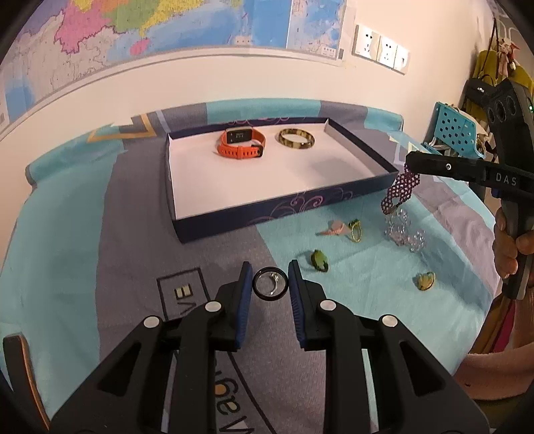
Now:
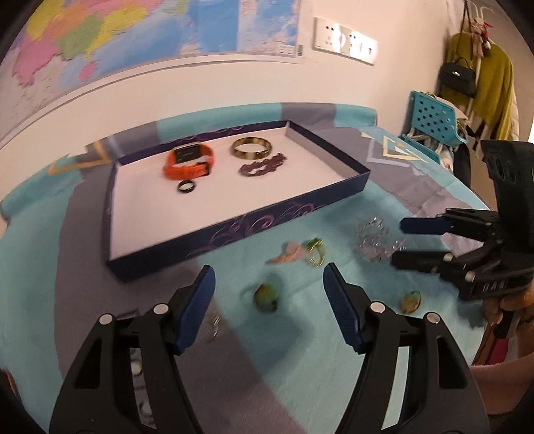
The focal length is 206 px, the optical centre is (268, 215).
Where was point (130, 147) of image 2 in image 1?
[178, 123]
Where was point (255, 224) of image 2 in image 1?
[309, 202]
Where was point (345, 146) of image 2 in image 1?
[376, 147]
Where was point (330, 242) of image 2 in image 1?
[365, 224]
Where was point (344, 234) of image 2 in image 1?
[376, 220]
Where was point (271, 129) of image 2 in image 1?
[313, 124]
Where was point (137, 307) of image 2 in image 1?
[199, 266]
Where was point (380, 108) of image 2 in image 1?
[406, 115]
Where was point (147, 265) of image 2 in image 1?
[214, 226]
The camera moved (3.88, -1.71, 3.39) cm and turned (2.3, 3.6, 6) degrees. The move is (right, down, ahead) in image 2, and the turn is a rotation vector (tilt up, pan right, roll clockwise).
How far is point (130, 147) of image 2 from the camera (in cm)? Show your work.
Same point in image 1: (178, 123)
Lens distortion: too large to triangulate
Depth ≈ 28.1 cm
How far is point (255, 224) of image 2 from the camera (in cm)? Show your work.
Same point in image 1: (309, 202)
Lens distortion: small
With the camera's turn undone = (309, 202) rotated by (-2.3, -3.6, -6) degrees = (295, 207)
Parallax in x = 295 - 255 = 40 px
Pixels from centre = 295 - 268 = 27 px
Depth = (focal length * move right - pixels from centre * move ahead) / parallax = (206 * 3.88 - 27 * 3.39) / 40 = (799.28 - 91.53) / 40 = 707.75 / 40 = 17.7 cm
